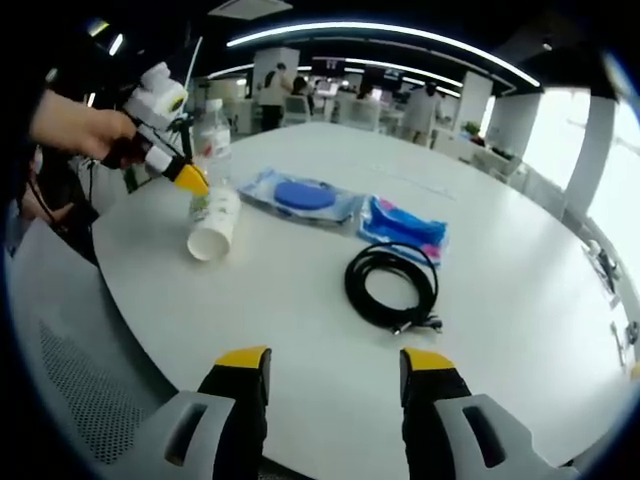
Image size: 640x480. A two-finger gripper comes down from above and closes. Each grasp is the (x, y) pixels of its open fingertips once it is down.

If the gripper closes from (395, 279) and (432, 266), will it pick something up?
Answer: Yes

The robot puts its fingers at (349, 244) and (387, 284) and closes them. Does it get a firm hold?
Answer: Yes

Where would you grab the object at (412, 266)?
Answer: [[391, 276], [441, 283]]

